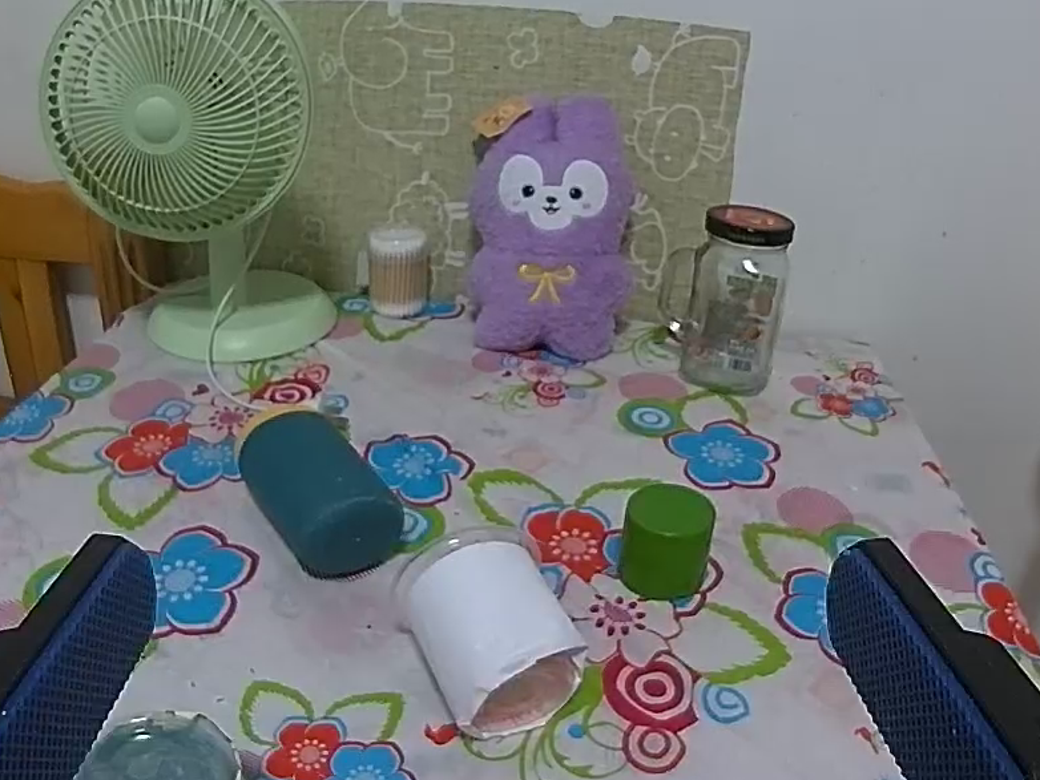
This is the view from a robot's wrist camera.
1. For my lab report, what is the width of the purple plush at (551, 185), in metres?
0.126 metres
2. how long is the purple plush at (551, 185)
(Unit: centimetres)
21.6 centimetres
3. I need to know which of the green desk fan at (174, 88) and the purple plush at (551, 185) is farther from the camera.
the purple plush
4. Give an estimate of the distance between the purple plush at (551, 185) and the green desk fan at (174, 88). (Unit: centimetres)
31.4 centimetres
